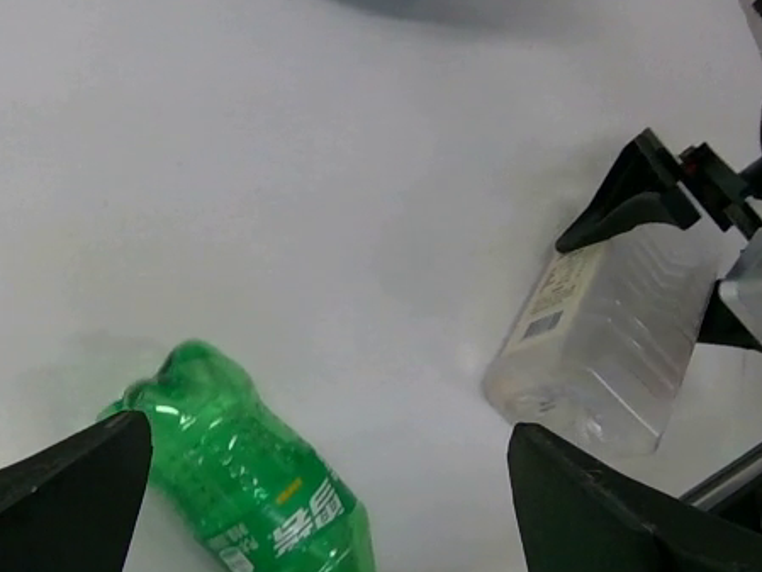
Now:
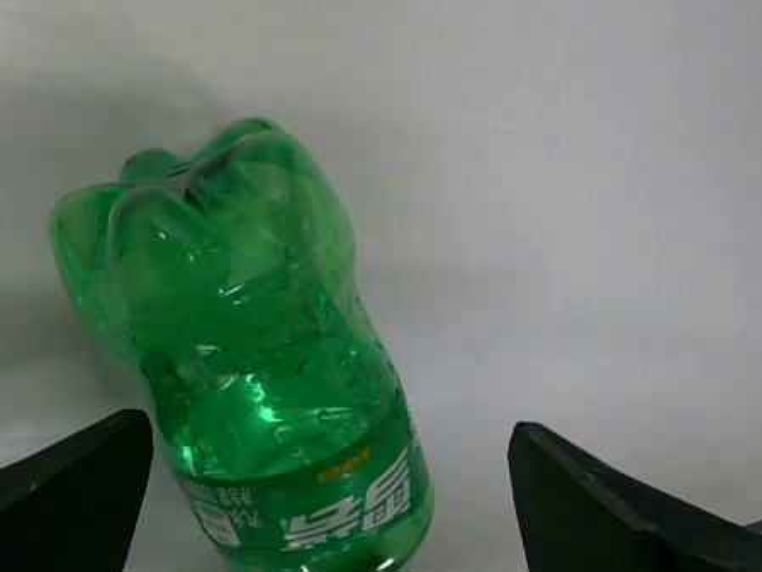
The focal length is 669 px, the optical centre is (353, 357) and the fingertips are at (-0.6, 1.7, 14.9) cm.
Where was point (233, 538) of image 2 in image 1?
[248, 566]
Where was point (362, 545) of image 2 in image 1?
[323, 540]
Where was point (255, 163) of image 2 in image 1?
[186, 362]
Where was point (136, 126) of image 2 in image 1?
[125, 370]
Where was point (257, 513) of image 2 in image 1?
[253, 537]
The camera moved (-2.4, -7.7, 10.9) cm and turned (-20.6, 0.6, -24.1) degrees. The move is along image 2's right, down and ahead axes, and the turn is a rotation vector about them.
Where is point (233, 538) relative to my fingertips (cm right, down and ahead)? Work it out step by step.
Same point in image 1: (248, 566)
Lens distortion: small
Without the rotation = (248, 566) rotated by (20.6, -0.6, 24.1) degrees = (220, 266)
Shift in y = 266 - 538 = -272 px
Pixels from centre = 266 - 357 = -91 px
Depth = (focal length * move down - pixels from centre * move ahead) / shift = (669 * (-7.7) - (-91) * 10.9) / (-272) = (-5151.3 - (-991.9)) / (-272) = -4159.4 / (-272) = 15.3 cm
Right of the camera = (x - centre x) * depth / focal length = (233 - 353) * 15.3 / 669 = -2.7 cm
Down from the camera = (y - centre y) * depth / focal length = (538 - 357) * 15.3 / 669 = 4.1 cm
Offset = (right, down, depth) - fingertips = (-2.7, 4.1, 15.3) - (-0.6, 1.7, 14.9) = (-2.1, 2.4, 0.4) cm
Between the fingers? no
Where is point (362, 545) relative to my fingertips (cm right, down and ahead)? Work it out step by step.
Same point in image 1: (323, 540)
Lens distortion: small
Without the rotation = (323, 540) rotated by (20.6, -0.6, 24.1) degrees = (296, 273)
Shift in y = 273 - 545 = -272 px
Pixels from centre = 273 - 357 = -84 px
Depth = (focal length * move down - pixels from centre * move ahead) / shift = (669 * (-7.7) - (-84) * 10.9) / (-272) = (-5151.3 - (-915.6)) / (-272) = -4235.7 / (-272) = 15.6 cm
Right of the camera = (x - centre x) * depth / focal length = (362 - 353) * 15.6 / 669 = 0.2 cm
Down from the camera = (y - centre y) * depth / focal length = (545 - 357) * 15.6 / 669 = 4.4 cm
Offset = (right, down, depth) - fingertips = (0.2, 4.4, 15.6) - (-0.6, 1.7, 14.9) = (0.8, 2.7, 0.7) cm
Between the fingers? no
